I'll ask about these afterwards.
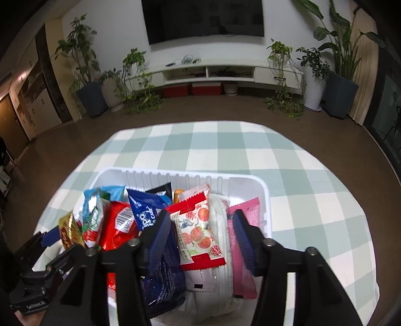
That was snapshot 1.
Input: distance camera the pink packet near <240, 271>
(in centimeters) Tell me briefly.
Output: Maybe 12.3 cm.
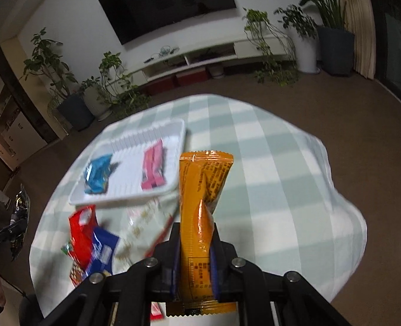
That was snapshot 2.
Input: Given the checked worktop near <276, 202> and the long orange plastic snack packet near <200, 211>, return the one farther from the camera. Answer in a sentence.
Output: The checked worktop sits farther back.
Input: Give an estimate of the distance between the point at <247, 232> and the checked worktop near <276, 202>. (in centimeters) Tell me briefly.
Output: Approximately 5.7 cm.
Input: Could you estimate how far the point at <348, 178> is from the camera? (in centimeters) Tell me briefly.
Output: Estimated at 68.7 cm.
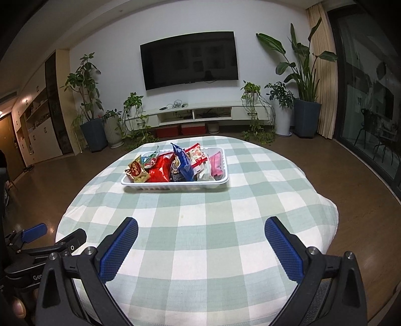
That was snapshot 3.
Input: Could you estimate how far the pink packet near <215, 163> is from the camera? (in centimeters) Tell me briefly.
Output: 39.8 cm, roughly.
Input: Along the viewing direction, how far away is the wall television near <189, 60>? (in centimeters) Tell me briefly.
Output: Depth: 169.0 cm.
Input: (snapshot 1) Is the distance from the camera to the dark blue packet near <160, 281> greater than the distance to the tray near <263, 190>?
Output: no
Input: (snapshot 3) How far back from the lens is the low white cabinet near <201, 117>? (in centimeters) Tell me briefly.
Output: Depth: 197.0 cm.
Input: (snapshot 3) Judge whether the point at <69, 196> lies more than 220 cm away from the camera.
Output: no
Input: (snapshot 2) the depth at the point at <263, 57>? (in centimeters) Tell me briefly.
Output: About 148.1 cm.
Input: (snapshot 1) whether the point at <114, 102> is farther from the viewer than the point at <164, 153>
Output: yes
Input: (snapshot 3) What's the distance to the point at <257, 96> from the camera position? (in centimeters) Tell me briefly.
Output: Somewhere near 169.2 cm.
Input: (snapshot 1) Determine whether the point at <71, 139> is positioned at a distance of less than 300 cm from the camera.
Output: yes
